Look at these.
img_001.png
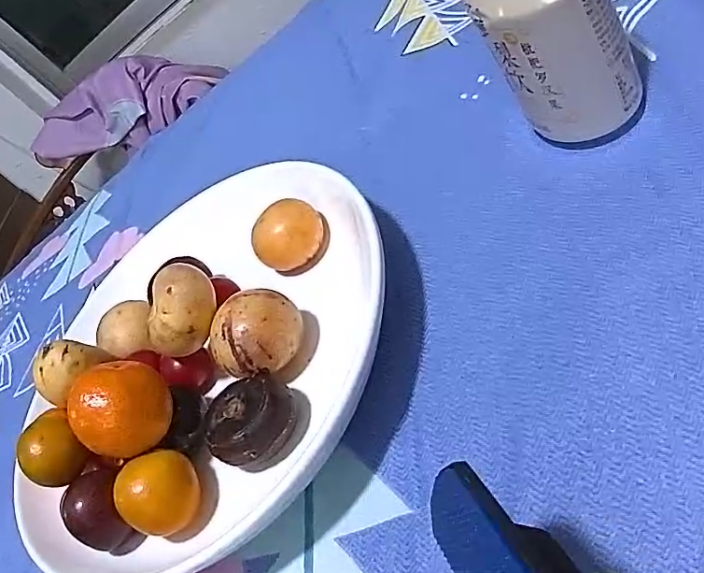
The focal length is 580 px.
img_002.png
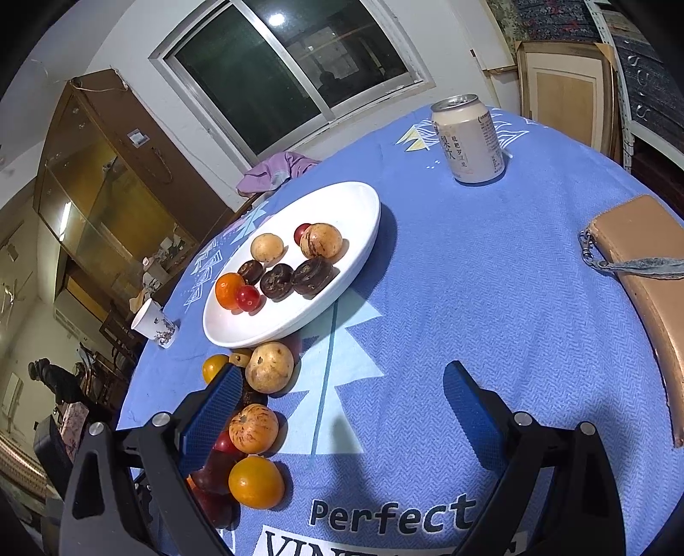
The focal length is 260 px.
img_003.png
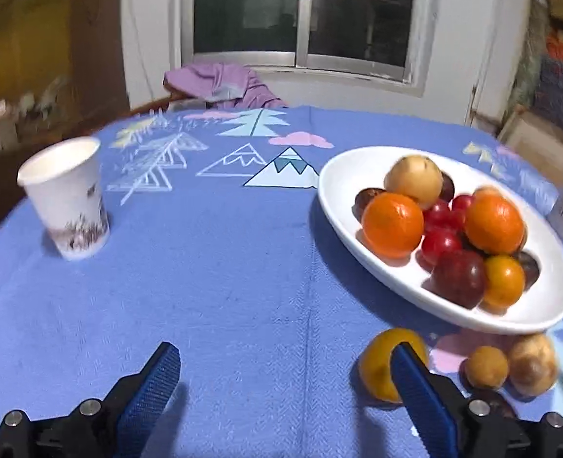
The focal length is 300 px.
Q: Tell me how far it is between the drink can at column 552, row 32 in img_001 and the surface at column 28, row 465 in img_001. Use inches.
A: 11.9 inches
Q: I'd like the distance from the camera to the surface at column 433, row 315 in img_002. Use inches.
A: 7.0 inches
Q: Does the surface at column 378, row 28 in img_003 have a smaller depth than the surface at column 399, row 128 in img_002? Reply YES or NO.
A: NO
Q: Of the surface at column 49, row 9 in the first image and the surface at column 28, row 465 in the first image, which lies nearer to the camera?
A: The surface at column 28, row 465 in the first image
